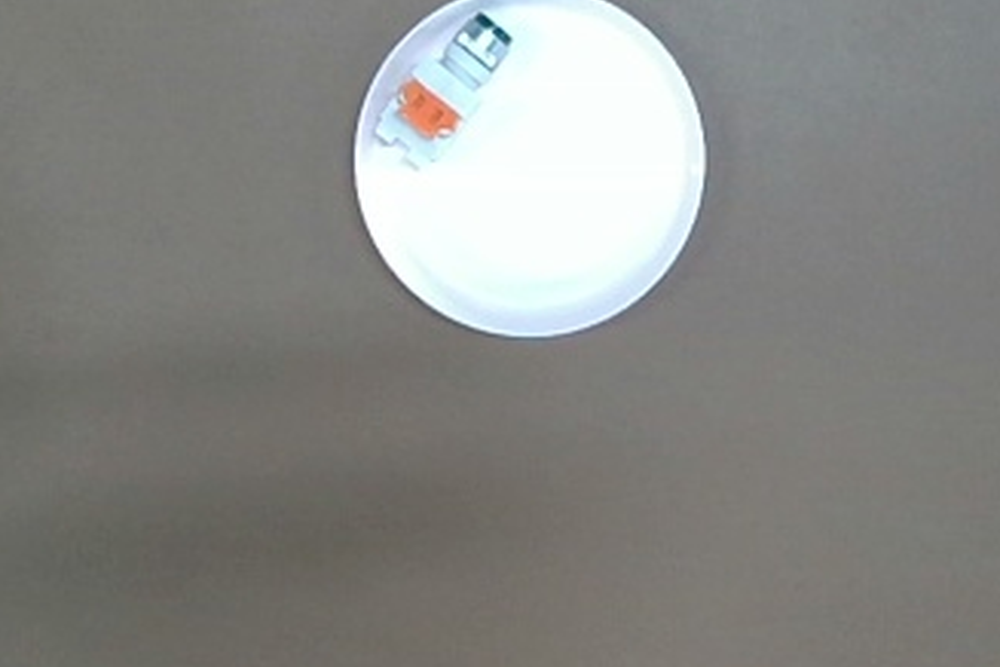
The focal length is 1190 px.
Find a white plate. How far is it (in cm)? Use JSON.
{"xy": [576, 218], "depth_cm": 64.0}
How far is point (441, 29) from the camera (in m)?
0.62
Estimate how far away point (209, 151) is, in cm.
64.1
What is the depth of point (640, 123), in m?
0.63
